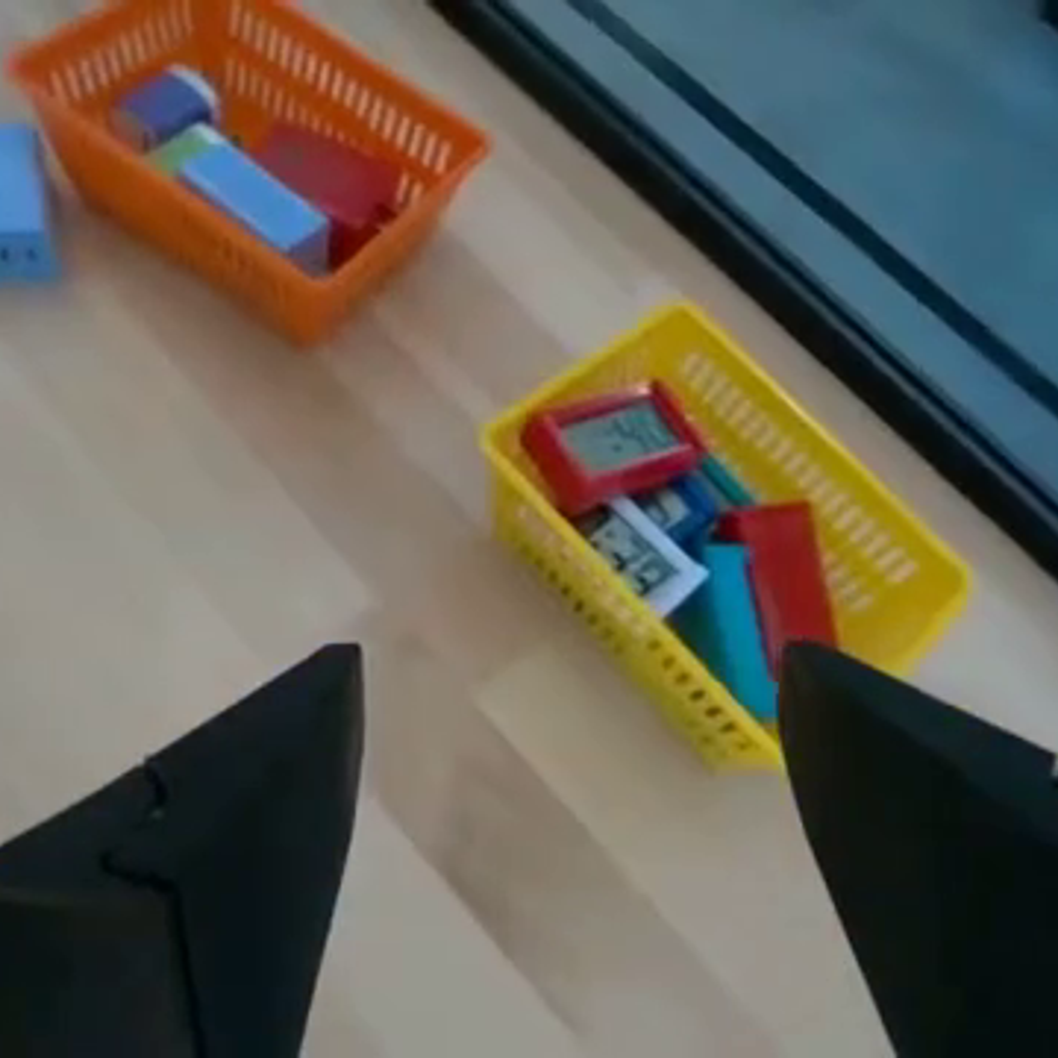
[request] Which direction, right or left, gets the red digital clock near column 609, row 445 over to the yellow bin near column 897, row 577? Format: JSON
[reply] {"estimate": "right"}
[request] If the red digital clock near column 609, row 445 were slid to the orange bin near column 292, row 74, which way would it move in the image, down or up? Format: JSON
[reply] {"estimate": "up"}
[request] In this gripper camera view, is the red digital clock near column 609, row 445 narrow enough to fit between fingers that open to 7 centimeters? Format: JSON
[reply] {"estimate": true}
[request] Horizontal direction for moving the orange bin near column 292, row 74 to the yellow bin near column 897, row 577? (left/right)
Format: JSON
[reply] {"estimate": "right"}
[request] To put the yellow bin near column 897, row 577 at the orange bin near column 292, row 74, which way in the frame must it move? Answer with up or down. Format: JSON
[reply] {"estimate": "up"}
